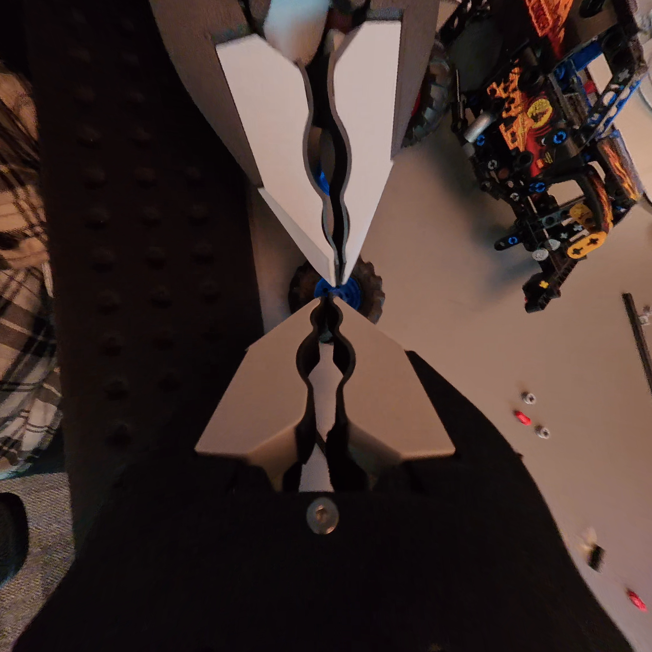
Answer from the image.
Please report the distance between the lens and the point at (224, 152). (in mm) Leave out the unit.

158

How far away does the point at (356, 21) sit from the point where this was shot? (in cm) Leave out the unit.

9.6

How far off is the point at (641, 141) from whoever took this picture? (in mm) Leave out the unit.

247

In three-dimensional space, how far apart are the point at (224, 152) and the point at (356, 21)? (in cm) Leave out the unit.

9.3

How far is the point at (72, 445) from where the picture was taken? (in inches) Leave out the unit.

5.0

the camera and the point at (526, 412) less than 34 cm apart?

yes

